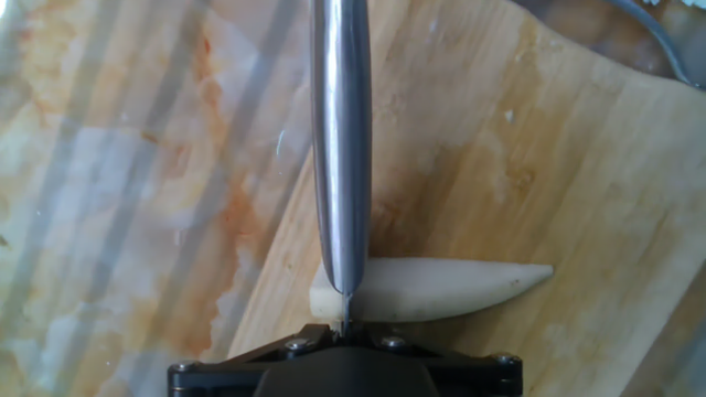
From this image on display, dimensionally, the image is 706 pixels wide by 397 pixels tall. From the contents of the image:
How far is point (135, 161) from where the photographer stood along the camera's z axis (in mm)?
272

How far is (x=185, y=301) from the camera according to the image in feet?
0.970

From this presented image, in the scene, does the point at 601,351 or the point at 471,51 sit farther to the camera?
the point at 601,351

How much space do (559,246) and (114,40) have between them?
0.865 feet

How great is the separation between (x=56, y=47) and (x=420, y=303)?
0.224 metres

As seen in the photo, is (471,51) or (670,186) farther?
(670,186)

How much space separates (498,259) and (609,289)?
71 mm

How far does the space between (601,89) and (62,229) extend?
302 millimetres

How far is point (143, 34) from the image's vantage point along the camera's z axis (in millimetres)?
254

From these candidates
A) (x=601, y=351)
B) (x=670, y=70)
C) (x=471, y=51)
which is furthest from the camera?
(x=601, y=351)

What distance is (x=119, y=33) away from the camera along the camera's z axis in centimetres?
25.4

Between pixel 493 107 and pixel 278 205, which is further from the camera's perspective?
pixel 278 205

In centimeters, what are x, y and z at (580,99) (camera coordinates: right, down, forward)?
(11.8, -5.0, 26.3)

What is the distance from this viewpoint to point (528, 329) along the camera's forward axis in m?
0.297

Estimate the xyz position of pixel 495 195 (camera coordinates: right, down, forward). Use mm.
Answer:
(77, 1, 274)

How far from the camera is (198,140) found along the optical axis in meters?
0.271

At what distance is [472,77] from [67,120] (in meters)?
0.212

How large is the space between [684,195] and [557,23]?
12.1 centimetres

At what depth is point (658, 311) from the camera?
300mm

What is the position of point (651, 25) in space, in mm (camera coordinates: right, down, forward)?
(157, -90, 266)

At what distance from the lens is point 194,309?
0.297m

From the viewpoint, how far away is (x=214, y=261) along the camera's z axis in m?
0.290

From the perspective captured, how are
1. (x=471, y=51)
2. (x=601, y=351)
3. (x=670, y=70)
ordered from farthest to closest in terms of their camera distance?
1. (x=601, y=351)
2. (x=670, y=70)
3. (x=471, y=51)
